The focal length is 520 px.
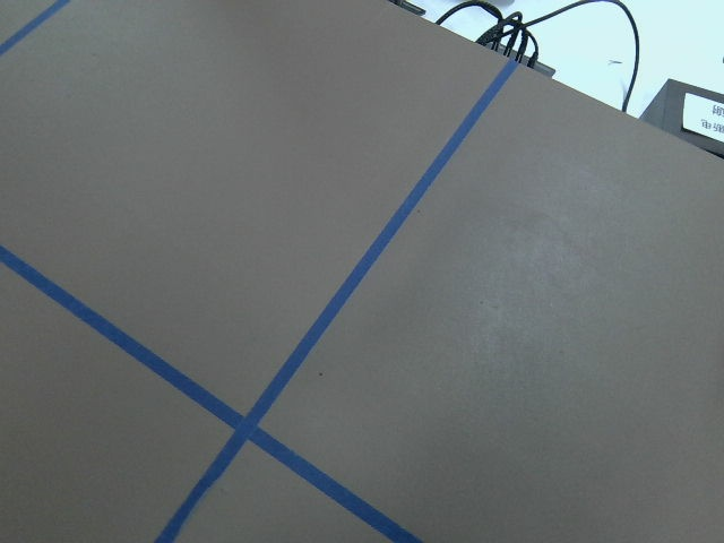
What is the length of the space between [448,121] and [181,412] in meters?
0.320

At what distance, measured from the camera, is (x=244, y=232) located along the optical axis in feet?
1.345

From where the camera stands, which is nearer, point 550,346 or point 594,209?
point 550,346

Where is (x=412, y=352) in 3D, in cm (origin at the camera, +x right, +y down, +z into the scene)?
(3.5, 5.9, 37.5)

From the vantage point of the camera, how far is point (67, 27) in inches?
19.47

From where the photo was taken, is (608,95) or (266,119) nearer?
(266,119)

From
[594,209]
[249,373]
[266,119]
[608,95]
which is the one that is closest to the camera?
[249,373]

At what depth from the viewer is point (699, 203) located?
434 mm

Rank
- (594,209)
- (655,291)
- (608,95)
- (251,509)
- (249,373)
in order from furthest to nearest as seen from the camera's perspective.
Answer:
1. (608,95)
2. (594,209)
3. (655,291)
4. (249,373)
5. (251,509)

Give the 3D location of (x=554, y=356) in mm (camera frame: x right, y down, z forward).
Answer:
(138, 63, 376)

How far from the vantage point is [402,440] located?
34.9cm

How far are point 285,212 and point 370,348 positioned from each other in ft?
0.429

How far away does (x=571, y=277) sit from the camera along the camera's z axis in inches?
15.84

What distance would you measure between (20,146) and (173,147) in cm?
12.7

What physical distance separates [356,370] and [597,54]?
521 millimetres

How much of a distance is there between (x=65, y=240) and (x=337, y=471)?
0.270 m

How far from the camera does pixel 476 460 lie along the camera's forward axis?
34.5cm

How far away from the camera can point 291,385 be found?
0.363 metres

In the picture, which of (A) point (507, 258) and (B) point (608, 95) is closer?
(A) point (507, 258)

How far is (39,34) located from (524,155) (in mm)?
462

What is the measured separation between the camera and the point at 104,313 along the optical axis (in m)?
0.379

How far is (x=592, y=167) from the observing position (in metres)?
0.445

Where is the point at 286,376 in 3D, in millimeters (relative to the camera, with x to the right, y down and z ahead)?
(-54, 74, 365)
